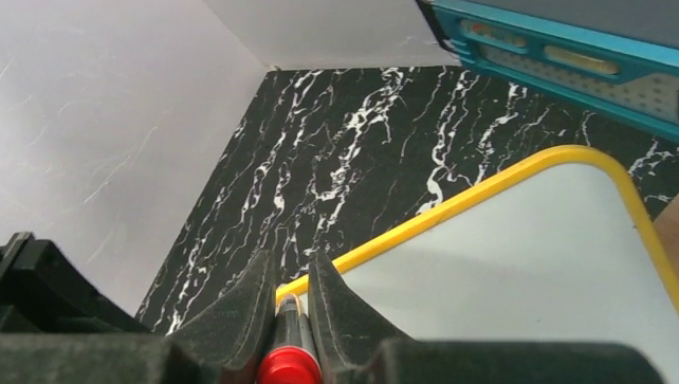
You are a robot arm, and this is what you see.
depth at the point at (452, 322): 22.0 cm.
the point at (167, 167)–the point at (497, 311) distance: 63.2 cm.
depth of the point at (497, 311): 21.8 cm.
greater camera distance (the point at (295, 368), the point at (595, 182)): The point at (595, 182).
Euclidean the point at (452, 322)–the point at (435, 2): 14.2 cm.
